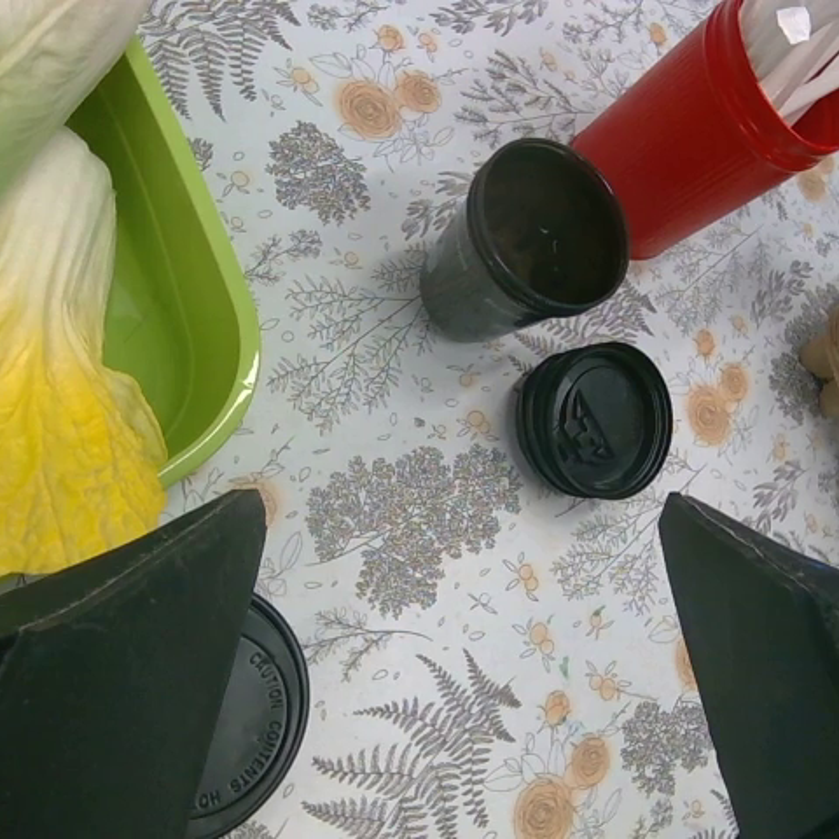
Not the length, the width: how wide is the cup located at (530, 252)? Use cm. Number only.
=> 10.5
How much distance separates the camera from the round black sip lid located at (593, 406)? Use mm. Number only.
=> 411
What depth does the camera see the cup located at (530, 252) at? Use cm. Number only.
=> 39.4
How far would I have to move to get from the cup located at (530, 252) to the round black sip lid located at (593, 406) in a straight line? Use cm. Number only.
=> 9.8
